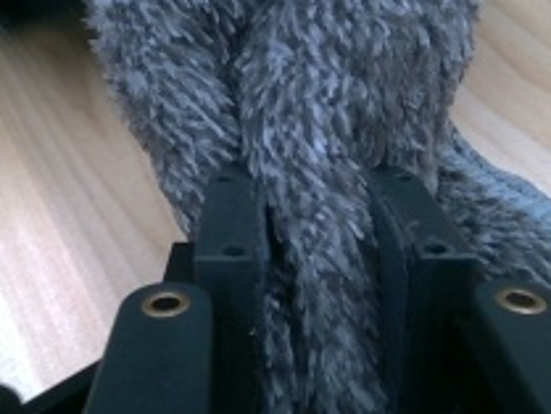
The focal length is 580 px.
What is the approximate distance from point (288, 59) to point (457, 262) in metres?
0.04

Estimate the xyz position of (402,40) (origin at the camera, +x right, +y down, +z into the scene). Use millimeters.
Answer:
(20, -26, 90)

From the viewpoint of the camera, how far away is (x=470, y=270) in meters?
0.07

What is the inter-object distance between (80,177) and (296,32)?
81 mm

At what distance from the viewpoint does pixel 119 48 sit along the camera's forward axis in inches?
3.69

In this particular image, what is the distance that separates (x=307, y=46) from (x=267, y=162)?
2.0 centimetres

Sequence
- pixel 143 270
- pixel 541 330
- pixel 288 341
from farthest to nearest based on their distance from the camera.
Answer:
pixel 143 270, pixel 288 341, pixel 541 330

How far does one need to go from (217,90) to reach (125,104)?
0.02 meters

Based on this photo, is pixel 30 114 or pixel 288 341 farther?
pixel 30 114

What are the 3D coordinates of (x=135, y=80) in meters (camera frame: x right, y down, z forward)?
(-0.023, -0.021, 0.093)

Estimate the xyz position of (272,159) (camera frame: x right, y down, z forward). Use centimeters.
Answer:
(0.0, -0.7, 8.8)

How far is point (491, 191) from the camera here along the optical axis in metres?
0.11

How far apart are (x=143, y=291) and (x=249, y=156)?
3.0 centimetres

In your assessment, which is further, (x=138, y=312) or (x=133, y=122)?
(x=133, y=122)

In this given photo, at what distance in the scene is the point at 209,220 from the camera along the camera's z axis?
8.0 centimetres

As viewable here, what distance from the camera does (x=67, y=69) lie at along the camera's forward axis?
6.43 inches

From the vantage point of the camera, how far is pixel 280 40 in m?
0.09

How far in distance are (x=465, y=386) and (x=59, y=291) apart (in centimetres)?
9.7

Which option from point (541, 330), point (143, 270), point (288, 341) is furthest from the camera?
point (143, 270)

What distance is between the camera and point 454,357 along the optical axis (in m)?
0.07

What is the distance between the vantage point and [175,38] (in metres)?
0.09

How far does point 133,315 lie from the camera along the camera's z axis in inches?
2.59

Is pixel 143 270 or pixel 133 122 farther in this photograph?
pixel 143 270
